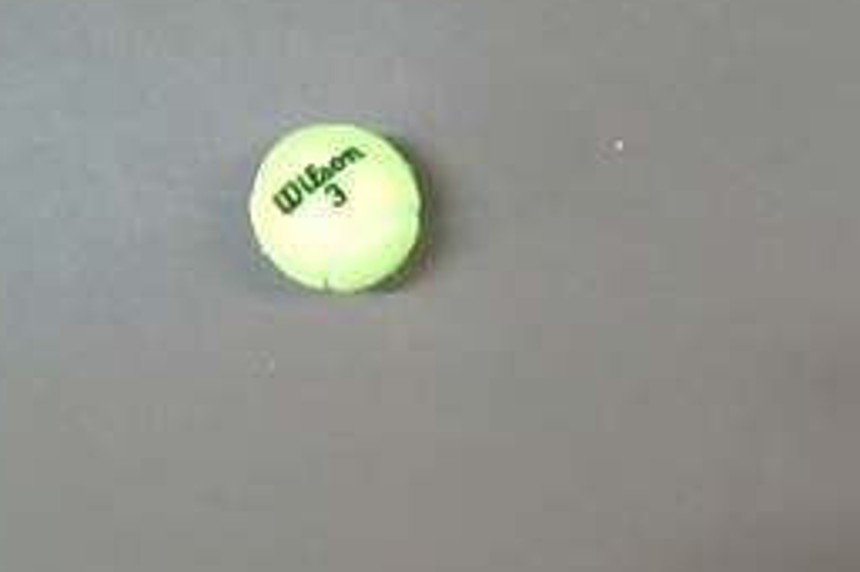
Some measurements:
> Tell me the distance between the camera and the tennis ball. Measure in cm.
51.7 cm
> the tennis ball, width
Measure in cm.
7.1 cm
